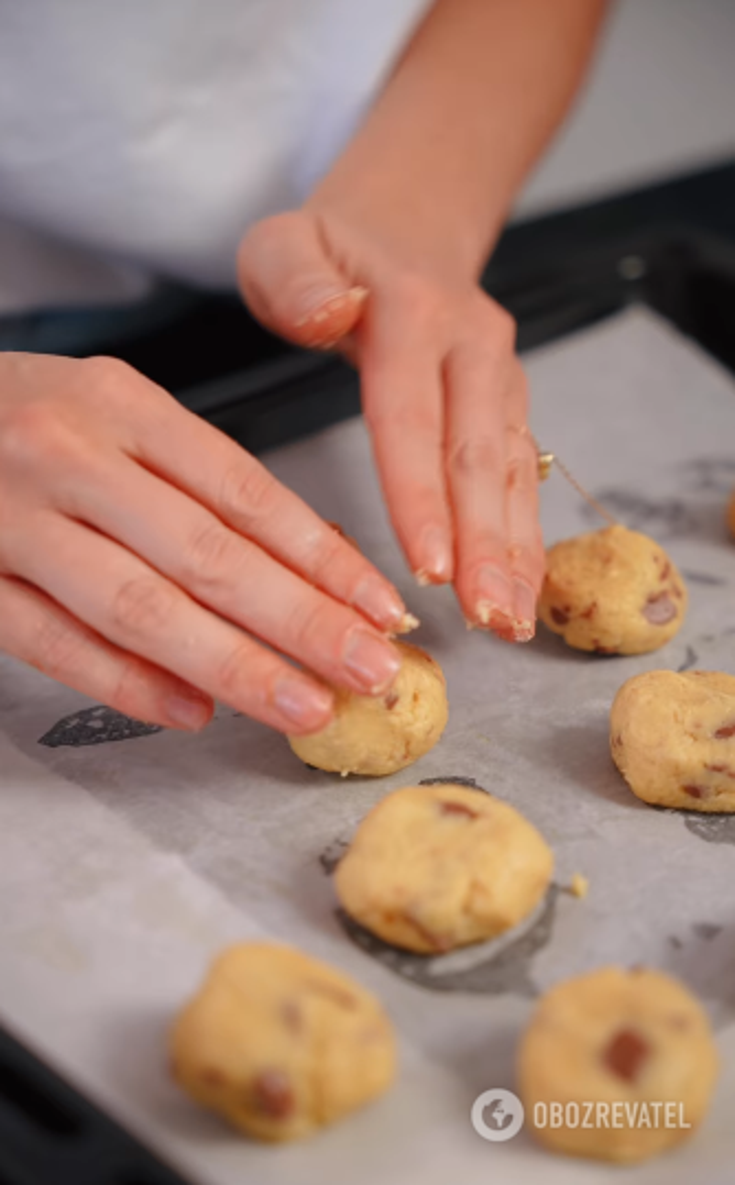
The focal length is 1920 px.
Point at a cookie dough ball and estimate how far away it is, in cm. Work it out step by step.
Pixel: (282, 1043)
Edge pixels: (174, 1025), (395, 1060)
Size in the image = √((395 - 174)² + (1060 - 1025)²) = 224 px
Real size ≈ 4.6 cm
Distance from the camera = focal length × real size / size in the image = 1920 × 4.6 / 224 = 39.4 cm
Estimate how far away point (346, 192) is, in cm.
56.7
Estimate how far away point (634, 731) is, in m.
0.48
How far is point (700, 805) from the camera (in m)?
0.48
